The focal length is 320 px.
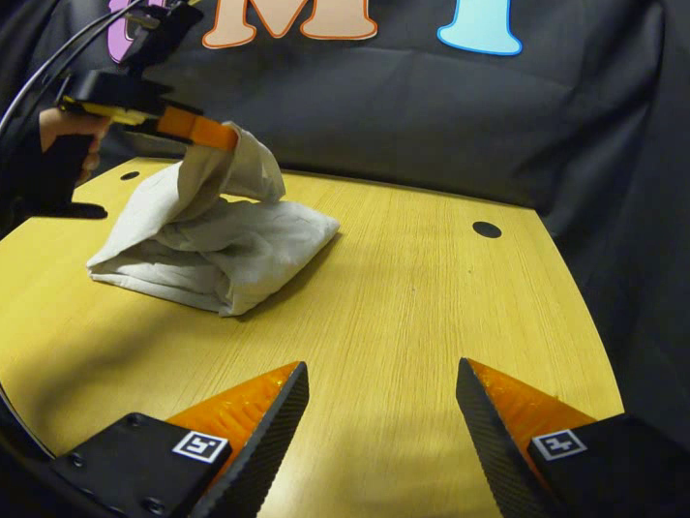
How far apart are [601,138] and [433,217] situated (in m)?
0.425

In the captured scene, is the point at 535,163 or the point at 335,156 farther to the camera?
the point at 335,156

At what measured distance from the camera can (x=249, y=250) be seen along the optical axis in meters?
0.352

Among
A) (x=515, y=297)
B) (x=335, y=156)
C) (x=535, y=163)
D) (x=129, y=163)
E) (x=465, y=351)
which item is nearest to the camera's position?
(x=465, y=351)

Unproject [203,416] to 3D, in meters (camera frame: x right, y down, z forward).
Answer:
(-0.055, 0.068, 0.095)

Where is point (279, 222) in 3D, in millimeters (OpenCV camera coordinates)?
(-87, -54, 399)

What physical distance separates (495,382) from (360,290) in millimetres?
286

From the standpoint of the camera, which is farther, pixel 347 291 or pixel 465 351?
pixel 347 291

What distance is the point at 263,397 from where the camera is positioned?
0.115 m

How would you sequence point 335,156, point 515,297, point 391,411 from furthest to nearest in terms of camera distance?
point 335,156
point 515,297
point 391,411

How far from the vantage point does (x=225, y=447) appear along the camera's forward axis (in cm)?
7.3

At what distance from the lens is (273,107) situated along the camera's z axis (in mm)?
598

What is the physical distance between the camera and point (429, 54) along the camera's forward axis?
1.464ft

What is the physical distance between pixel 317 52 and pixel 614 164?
0.684 m

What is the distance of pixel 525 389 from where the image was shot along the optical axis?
0.104m

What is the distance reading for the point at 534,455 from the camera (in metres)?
0.059

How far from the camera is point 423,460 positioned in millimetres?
210

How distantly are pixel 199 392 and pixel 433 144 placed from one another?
1.984 ft

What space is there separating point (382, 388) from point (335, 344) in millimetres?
75

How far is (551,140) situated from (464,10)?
0.347 meters

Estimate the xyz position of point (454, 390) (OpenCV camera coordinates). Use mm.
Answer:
(105, 153, 273)

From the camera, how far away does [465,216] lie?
0.582 metres

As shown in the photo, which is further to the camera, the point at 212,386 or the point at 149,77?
the point at 149,77
